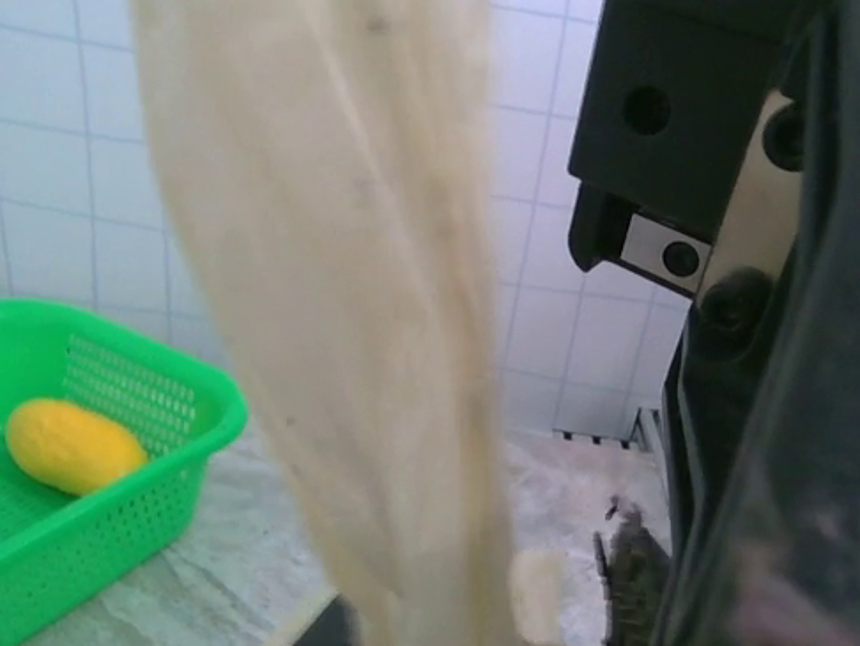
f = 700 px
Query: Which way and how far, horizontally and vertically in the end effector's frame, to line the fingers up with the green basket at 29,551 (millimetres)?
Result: Left: 226 mm; down: 170 mm
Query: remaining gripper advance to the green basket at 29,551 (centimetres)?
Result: Approximately 16.7 cm
